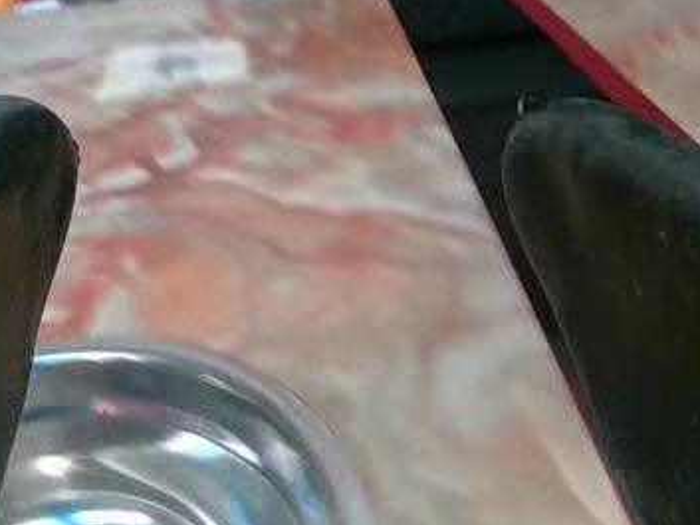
Tell me the distance from the viewpoint to the spot at pixel (18, 381). Round it. Tell me briefly.
Answer:
About 3 inches from the camera.
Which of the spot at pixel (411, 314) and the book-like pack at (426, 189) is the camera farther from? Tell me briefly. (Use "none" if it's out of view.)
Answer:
none
Point to the bowl, then give the depth in inches. (Use "none" if it's out of view.)
Answer:
(157, 496), 8 inches
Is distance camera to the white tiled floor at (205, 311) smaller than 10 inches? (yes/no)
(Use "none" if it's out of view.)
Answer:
none
What's the camera depth reading for the spot at pixel (221, 258)? Round it. Tell me briefly.
Answer:
About 13 inches.
